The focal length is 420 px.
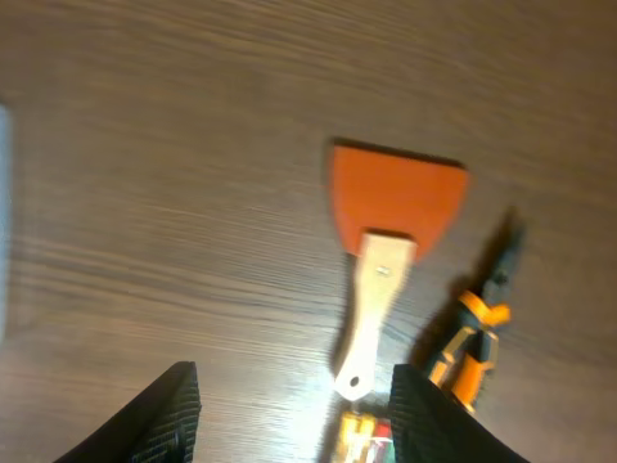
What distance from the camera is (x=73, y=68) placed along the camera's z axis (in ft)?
0.795

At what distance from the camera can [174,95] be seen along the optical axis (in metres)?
0.255

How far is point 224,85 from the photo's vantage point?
0.259m

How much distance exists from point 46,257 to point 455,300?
0.294 metres

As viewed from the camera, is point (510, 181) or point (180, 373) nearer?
point (180, 373)

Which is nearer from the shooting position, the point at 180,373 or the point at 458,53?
the point at 180,373

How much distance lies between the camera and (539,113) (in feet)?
0.975

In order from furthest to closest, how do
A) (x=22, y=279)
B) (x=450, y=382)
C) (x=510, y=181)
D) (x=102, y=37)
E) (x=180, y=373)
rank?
(x=450, y=382), (x=510, y=181), (x=22, y=279), (x=102, y=37), (x=180, y=373)

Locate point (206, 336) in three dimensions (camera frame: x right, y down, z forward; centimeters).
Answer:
(-7.5, 7.6, 29.9)

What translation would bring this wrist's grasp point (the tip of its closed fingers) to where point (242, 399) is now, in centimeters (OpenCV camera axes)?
(-4.6, 9.4, 22.3)

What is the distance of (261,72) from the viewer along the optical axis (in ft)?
0.854

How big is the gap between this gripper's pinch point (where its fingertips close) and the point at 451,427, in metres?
0.040

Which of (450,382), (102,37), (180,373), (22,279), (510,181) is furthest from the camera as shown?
(450,382)

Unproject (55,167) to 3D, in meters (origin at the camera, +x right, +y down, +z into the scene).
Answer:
(-0.160, -0.040, 0.254)

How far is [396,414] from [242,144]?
21.2 centimetres

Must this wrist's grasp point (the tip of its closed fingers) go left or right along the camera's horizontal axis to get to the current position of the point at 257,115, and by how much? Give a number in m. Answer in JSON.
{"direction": "left", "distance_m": 0.028}

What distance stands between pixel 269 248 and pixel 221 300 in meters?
0.051

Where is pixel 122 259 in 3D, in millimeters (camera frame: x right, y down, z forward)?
(-126, 19, 275)

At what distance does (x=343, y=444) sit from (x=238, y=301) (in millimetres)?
141

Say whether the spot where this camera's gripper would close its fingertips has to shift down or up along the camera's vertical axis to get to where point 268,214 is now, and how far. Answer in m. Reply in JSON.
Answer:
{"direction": "up", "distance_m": 0.046}

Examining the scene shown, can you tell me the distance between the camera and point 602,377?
0.368m

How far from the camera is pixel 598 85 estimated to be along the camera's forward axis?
29.9 centimetres

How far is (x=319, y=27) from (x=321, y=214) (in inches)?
4.69

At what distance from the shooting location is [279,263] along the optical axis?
29.4 cm

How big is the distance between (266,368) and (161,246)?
0.397 ft

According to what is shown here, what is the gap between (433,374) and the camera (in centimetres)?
31.5
